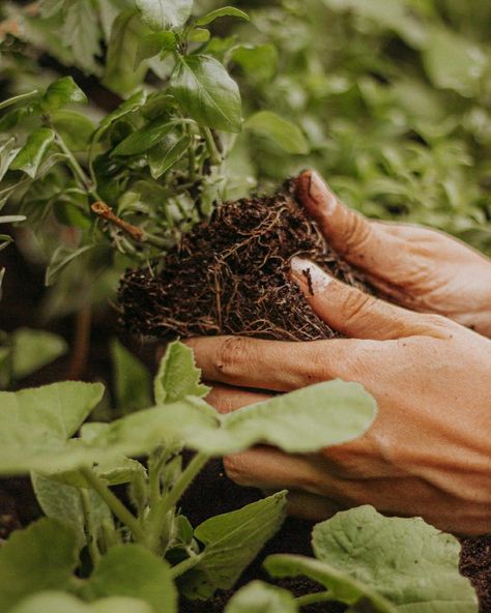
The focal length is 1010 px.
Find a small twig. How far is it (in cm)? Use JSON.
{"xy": [116, 221], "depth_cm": 44.6}
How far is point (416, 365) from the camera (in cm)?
42.4
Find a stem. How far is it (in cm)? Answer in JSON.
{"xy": [172, 499], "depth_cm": 36.0}
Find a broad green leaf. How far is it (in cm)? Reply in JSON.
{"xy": [295, 421], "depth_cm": 32.4}
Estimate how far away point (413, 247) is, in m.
0.502
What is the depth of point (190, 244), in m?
0.454
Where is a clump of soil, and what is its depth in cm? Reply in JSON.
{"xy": [235, 276], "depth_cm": 44.1}
